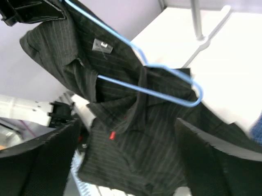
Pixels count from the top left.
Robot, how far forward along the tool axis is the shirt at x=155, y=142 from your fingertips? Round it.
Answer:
0.06 m.
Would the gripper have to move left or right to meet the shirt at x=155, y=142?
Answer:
Right.
